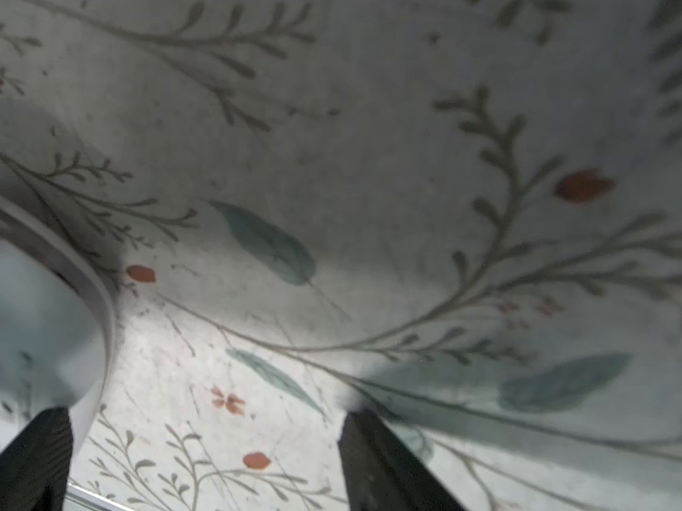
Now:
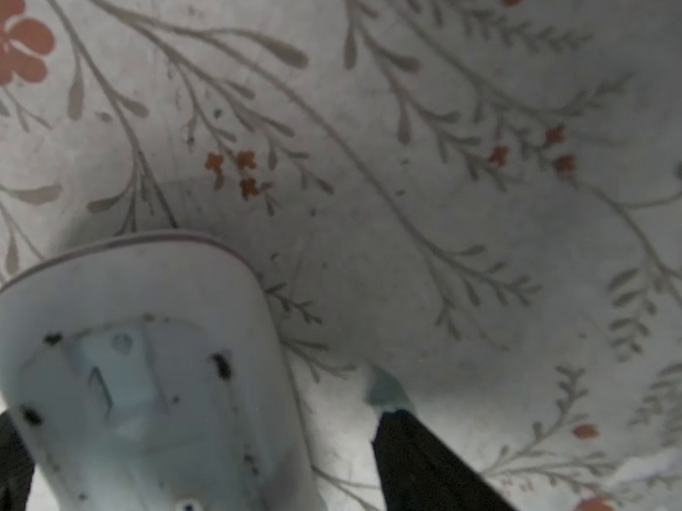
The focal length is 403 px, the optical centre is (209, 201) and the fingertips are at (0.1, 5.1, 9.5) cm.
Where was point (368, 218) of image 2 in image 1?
[82, 48]
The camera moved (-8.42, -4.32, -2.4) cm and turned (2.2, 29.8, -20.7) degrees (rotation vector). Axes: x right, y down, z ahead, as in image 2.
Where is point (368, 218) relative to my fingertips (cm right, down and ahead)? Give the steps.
Same point in image 1: (82, 48)
Lens distortion: small
Without the rotation = (82, 48) rotated by (-2.2, -29.8, 20.7) degrees = (-119, -73)
Shift in x = -119 - 368 = -487 px
Pixels from centre = -119 - 209 = -328 px
Depth = (focal length * move right - pixels from centre * move ahead) / shift = (403 * (-8.42) - (-328) * (-2.4)) / (-487) = (-3393.26 - 787.2) / (-487) = -4180.46 / (-487) = 8.6 cm
Right of the camera = (x - centre x) * depth / focal length = (368 - 209) * 8.6 / 403 = 3.4 cm
Down from the camera = (y - centre y) * depth / focal length = (218 - 201) * 8.6 / 403 = 0.4 cm
From the fingertips = (right, down, depth) - fingertips = (3.4, 0.4, 8.6) - (0.1, 5.1, 9.5) = (3.3, -4.7, -0.9) cm
Would the fingertips close on that exact spot? no
